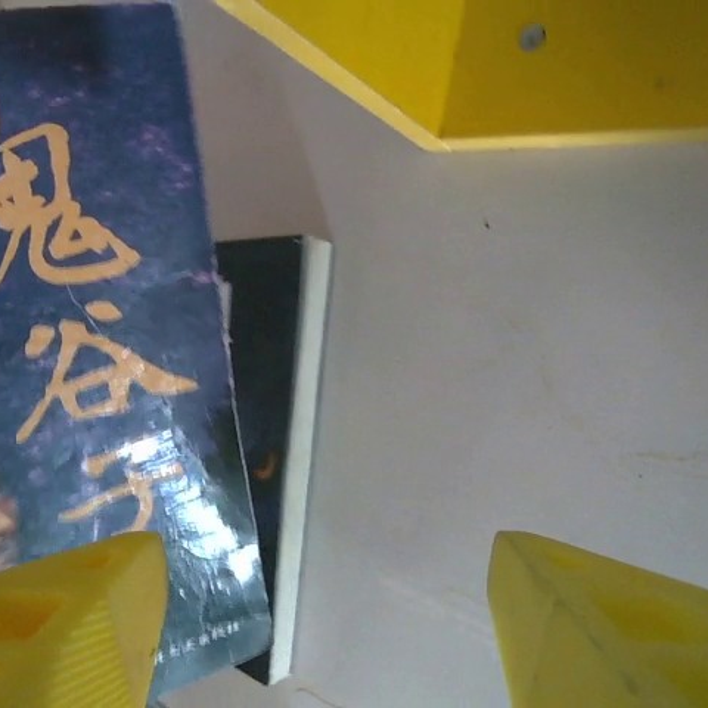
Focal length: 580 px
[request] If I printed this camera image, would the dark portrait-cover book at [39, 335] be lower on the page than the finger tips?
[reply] No.
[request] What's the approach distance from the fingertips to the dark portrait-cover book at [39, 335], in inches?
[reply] 2.5 inches or so.
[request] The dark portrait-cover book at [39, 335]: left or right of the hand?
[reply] Should be left.
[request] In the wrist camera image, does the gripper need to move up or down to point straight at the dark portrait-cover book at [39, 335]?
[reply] It has to go up to point at the dark portrait-cover book at [39, 335].
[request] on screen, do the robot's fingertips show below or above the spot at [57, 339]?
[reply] In the camera image, the robot's fingertips are below the spot at [57, 339].
